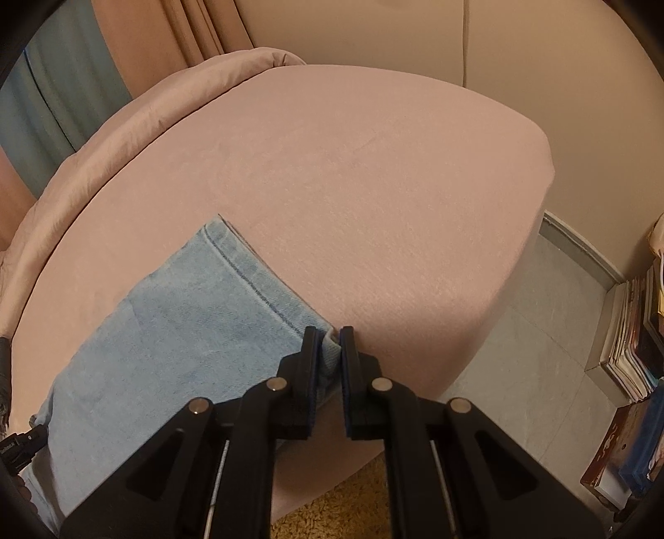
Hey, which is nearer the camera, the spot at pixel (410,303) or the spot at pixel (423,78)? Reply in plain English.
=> The spot at pixel (410,303).
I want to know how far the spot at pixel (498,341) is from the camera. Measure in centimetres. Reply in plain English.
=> Looks like 53.0 cm.
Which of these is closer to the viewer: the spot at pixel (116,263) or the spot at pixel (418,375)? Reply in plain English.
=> The spot at pixel (418,375) is closer.
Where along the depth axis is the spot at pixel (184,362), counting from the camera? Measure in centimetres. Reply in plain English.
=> Maybe 11.9 cm.
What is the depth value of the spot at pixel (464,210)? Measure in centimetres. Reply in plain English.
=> 14.0 cm, roughly.
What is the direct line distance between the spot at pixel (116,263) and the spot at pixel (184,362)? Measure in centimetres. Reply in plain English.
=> roughly 16.8 cm
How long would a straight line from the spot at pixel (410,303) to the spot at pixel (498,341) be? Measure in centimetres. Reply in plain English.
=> Estimated: 58.7 cm.
